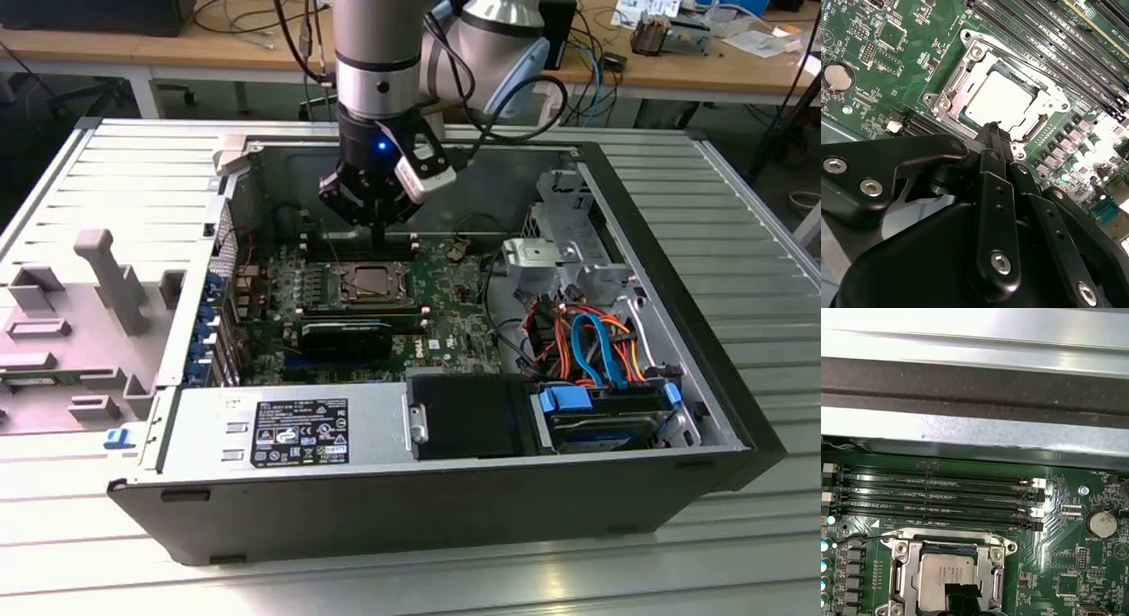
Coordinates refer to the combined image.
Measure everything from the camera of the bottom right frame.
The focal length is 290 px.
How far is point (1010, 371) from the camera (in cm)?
6.8
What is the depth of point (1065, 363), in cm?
24.0
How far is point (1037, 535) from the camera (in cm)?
21.7
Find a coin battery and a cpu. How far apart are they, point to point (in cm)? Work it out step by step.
Coin battery: pixel (1100, 524), depth ≈ 21.1 cm
Cpu: pixel (945, 572), depth ≈ 20.8 cm
Gap across the image ≈ 11.9 cm
Depth gap = 21.1 - 20.8 = 0.3 cm
Straight-line distance = √(gap across the image² + depth gap²) = √(11.9² + 0.3²) = 11.9 cm
